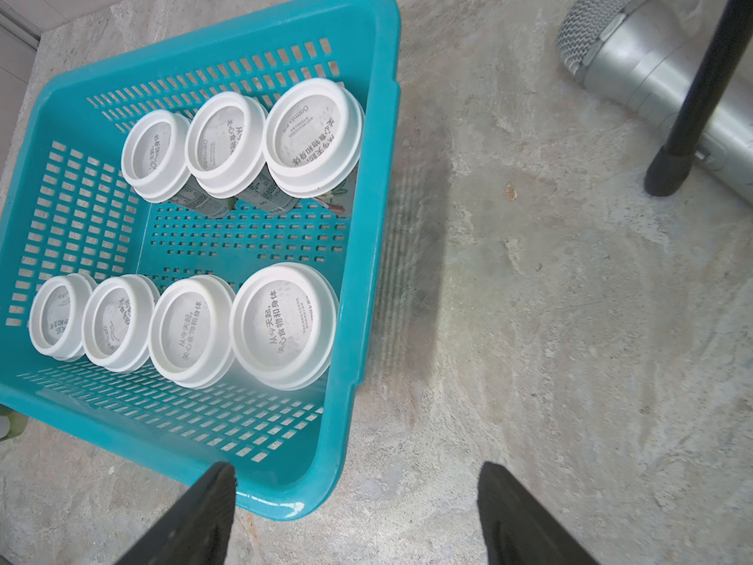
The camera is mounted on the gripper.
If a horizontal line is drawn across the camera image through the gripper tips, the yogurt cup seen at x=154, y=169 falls above it.
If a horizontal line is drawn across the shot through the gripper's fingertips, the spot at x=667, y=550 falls below it.
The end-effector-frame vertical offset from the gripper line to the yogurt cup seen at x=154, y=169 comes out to 1.9 inches up.
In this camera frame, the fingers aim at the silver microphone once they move up.
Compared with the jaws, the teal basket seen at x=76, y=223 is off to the left.
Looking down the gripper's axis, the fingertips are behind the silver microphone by 6.3 inches.
